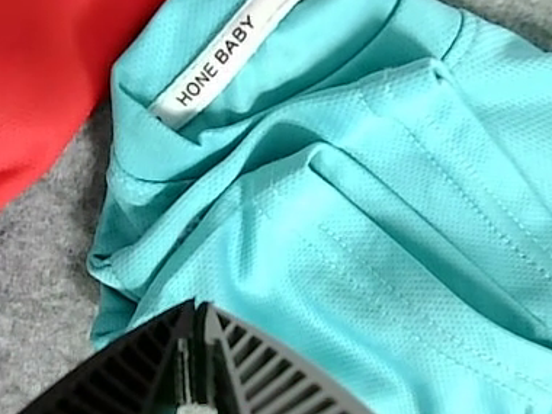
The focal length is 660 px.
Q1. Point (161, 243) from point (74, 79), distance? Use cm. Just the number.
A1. 4.8

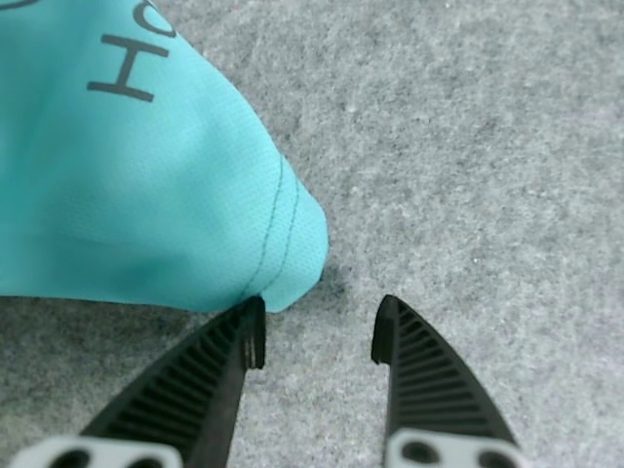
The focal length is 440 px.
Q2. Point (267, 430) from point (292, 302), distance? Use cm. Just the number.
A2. 4.3

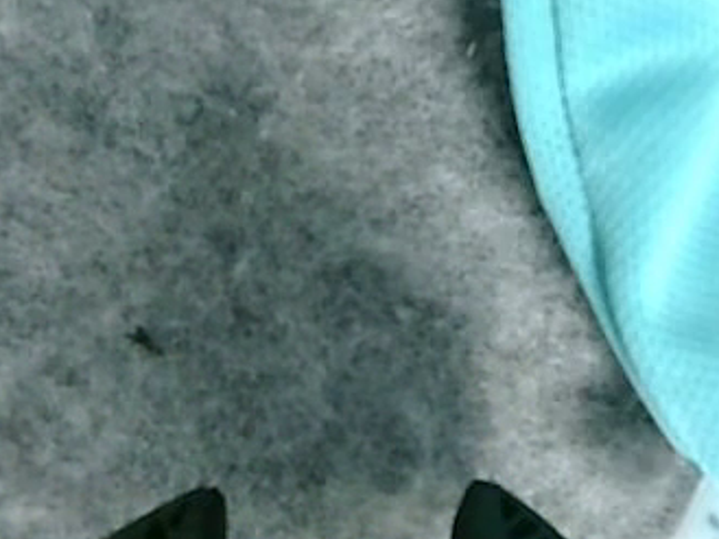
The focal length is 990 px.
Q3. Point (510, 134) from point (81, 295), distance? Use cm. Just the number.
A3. 6.3

